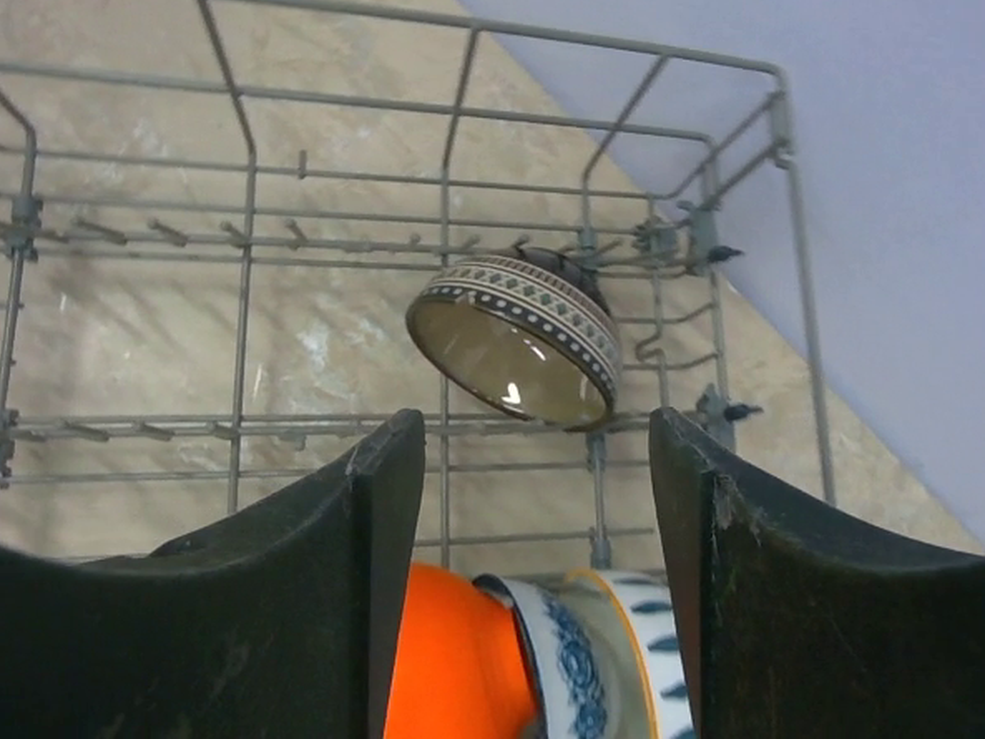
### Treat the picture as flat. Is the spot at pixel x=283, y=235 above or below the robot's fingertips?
above

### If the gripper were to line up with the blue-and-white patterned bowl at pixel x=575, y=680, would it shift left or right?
right

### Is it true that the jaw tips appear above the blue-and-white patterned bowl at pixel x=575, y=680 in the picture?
yes

